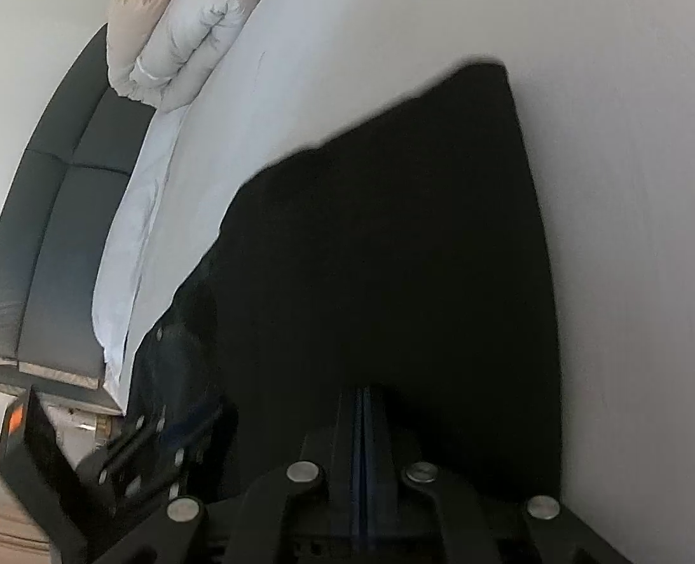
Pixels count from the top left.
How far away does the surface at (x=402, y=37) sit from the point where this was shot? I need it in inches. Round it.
The camera is 7 inches from the surface at (x=402, y=37).
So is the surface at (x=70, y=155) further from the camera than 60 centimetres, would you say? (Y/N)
Y
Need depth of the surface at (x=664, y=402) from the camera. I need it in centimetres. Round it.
6 centimetres from the camera.
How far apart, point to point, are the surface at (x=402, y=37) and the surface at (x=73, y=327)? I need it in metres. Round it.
~1.45 metres
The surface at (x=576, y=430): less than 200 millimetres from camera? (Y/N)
Y
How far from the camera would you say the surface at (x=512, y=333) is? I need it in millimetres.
It's roughly 99 millimetres from the lens.
